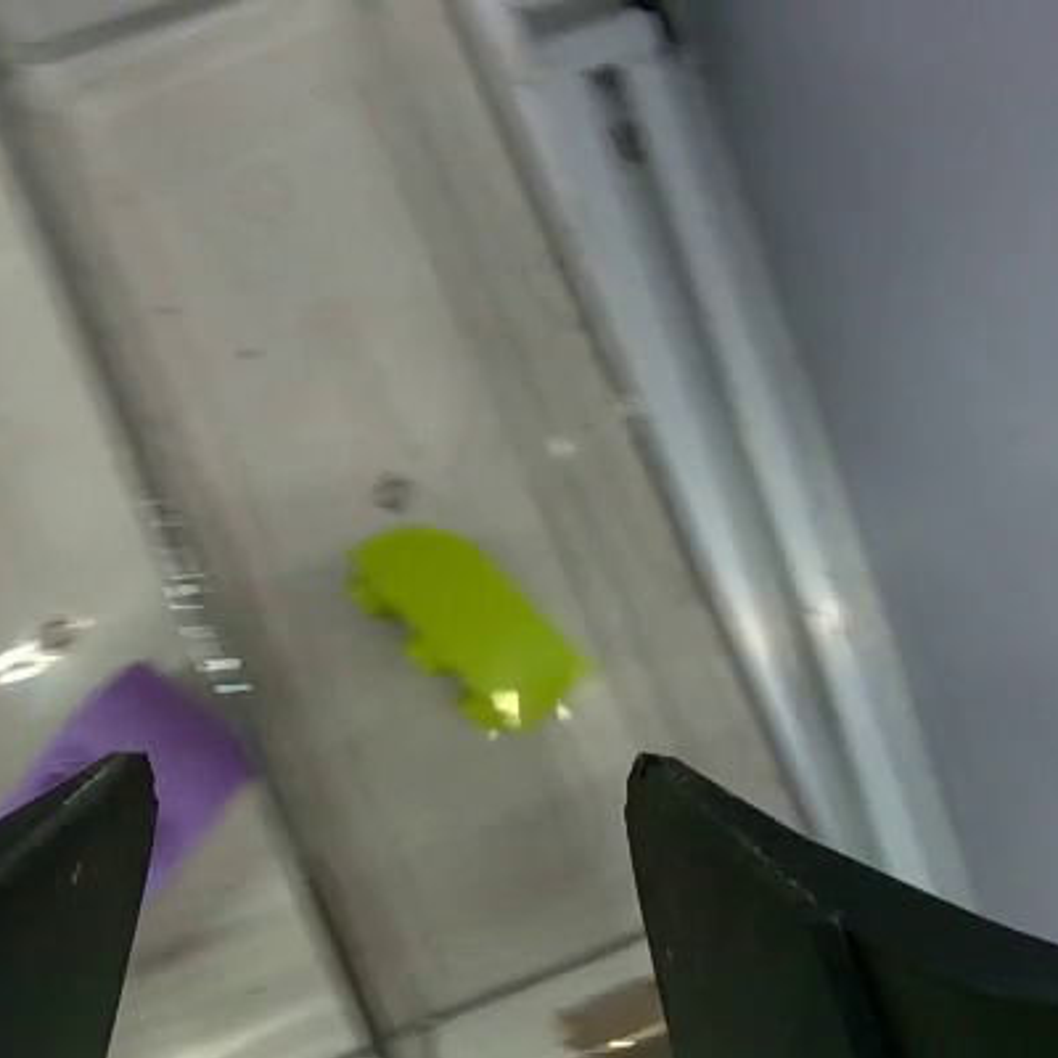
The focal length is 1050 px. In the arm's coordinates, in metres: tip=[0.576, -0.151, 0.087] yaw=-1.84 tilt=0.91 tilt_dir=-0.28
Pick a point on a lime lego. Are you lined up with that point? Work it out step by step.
Lime lego: pixel (461, 622)
Spot straight below the gripper: (388, 746)
Offset right in the image: about 0.014 m
Offset up in the image: about 0.025 m
Image right, in the arm's axes = (cos(yaw), sin(yaw)) = (cos(-1.84), sin(-1.84)) = (-0.266, -0.964)
Image up, in the arm's axes = (-sin(yaw), cos(yaw)) = (0.964, -0.266)
Move = offset right * image right + offset up * image up = 0.014 * (-0.266, -0.964) + 0.025 * (0.964, -0.266) = (0.020, -0.020) m
Target = tip + move = (0.576, -0.151) + (0.020, -0.020) = (0.596, -0.171) m
Distance to move = sqrt(0.020^2 + (-0.020)^2) = 0.028 m
Lined up (within 0.02 m)? 0.028 >= 0.02, so no
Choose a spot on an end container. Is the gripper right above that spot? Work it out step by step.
End container: pixel (342, 265)
Spot straight below the gripper: (388, 746)
Offset right in the image: about -0.009 m
Offset up in the image: about 0.105 m
Image right, in the arm's axes = (cos(yaw), sin(yaw)) = (cos(-1.84), sin(-1.84)) = (-0.266, -0.964)
Image up, in the arm's axes = (-sin(yaw), cos(yaw)) = (0.964, -0.266)
Move = offset right * image right + offset up * image up = -0.009 * (-0.266, -0.964) + 0.105 * (0.964, -0.266) = (0.104, -0.019) m
Target = tip + move = (0.576, -0.151) + (0.104, -0.019) = (0.680, -0.170) m
Distance to move = sqrt(0.104^2 + (-0.019)^2) = 0.106 m
Lined up (within 0.02 m)? 0.106 >= 0.02, so no
